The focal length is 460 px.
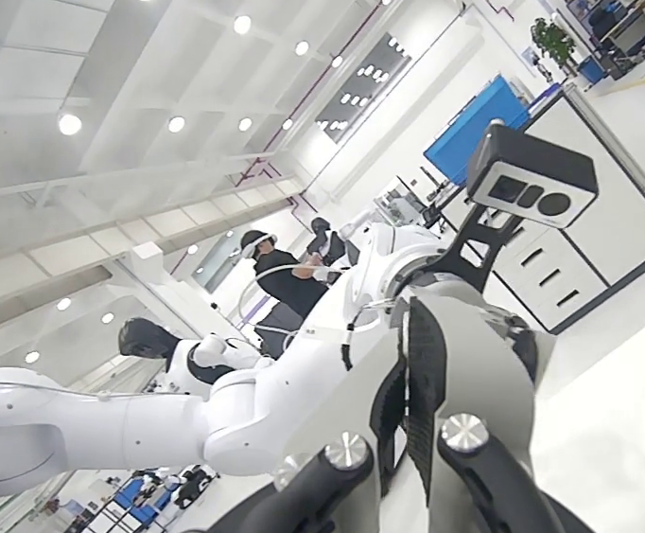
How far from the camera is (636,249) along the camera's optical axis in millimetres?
1993

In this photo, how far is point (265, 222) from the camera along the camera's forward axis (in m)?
7.17

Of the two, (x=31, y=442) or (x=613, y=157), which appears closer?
(x=31, y=442)

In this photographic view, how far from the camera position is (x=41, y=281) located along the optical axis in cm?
523.7

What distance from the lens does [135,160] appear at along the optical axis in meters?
5.83

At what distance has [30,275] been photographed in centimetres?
520.2

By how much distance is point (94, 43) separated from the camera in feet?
14.34

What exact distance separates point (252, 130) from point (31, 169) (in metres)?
3.26

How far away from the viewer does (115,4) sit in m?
4.21

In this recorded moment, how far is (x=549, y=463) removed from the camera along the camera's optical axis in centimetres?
46.5

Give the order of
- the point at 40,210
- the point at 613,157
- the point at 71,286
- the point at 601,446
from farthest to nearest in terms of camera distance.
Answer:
the point at 71,286 → the point at 40,210 → the point at 613,157 → the point at 601,446

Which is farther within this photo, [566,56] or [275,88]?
[275,88]

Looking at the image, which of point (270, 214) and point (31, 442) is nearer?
point (31, 442)

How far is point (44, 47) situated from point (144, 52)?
971 millimetres

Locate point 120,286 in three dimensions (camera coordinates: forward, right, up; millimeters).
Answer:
(6103, -2570, -261)

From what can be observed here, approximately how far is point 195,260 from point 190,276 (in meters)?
0.25

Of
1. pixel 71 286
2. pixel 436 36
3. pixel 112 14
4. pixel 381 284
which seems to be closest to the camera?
pixel 381 284

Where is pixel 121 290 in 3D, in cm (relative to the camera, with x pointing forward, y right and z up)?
(609.7, -255.9, -30.9)

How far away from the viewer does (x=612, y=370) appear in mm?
493

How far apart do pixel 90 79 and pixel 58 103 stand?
15.77 inches

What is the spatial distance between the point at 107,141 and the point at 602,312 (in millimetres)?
5136

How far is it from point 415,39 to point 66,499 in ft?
24.66

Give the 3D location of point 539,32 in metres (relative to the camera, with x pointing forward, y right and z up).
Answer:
(5.887, 2.871, 3.094)
